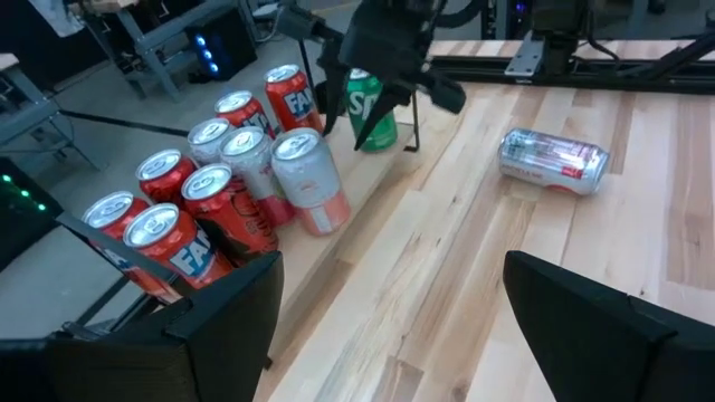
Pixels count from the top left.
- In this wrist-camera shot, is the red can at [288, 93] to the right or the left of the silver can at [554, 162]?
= left
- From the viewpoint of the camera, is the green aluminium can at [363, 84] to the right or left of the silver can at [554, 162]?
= left
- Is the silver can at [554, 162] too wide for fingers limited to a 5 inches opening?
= no
